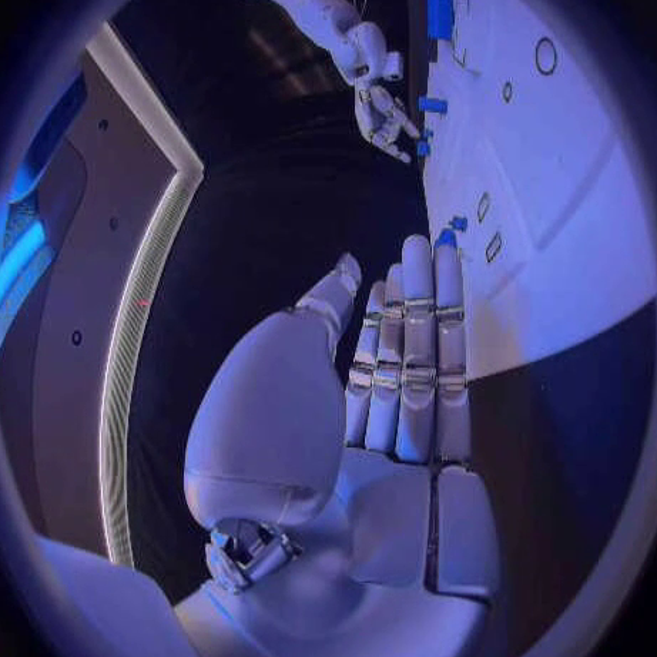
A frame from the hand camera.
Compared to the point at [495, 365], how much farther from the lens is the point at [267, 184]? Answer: 832 millimetres.
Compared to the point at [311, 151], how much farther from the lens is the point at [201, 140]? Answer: 238 millimetres.
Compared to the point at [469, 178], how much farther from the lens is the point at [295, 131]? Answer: 883 millimetres.
